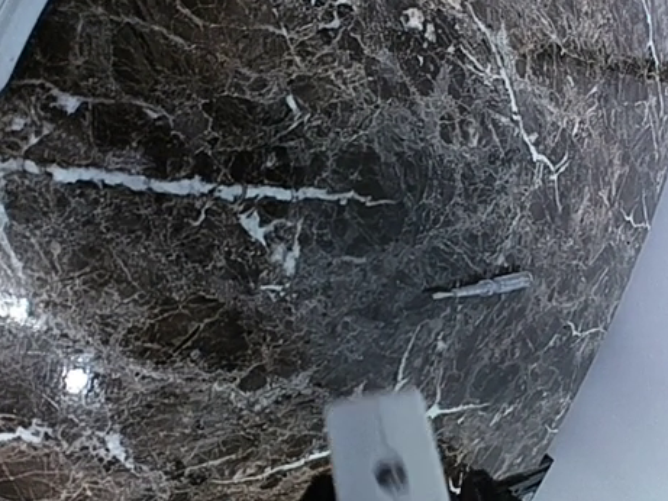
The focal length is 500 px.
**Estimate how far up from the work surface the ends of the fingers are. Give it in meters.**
0.139

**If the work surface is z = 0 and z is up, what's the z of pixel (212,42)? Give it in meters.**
0.000

